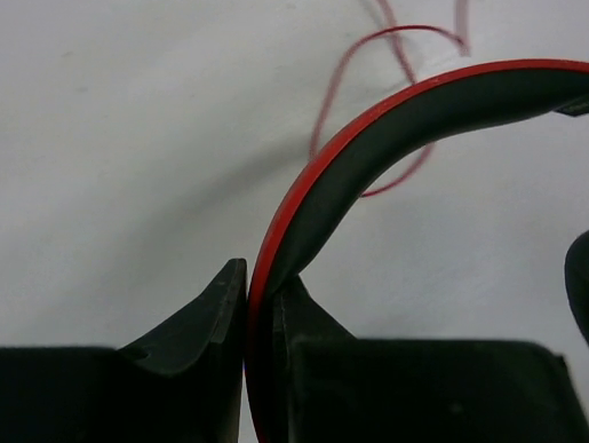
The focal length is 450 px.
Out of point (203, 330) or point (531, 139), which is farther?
point (531, 139)

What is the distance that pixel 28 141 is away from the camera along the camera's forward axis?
343 millimetres

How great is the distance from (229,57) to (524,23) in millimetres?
238

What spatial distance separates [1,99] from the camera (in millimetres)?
337

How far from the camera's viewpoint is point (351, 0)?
0.347m

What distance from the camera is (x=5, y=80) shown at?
33.5 cm

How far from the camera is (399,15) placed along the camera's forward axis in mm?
351

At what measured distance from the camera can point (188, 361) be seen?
0.066 metres

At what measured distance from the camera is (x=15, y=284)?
0.361 m

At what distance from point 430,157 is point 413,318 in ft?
0.458

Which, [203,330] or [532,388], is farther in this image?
[203,330]

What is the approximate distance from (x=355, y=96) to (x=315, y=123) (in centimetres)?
3.8

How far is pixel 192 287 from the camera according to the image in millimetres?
373

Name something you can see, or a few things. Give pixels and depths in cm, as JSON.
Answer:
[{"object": "headband", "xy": [390, 134], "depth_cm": 12.0}]

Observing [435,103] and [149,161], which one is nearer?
[435,103]

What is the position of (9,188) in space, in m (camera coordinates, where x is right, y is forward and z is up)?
(-0.231, 0.348, 0.027)

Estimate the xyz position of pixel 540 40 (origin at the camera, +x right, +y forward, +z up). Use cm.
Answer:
(19.8, 36.3, 14.6)

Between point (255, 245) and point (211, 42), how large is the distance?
0.165 meters
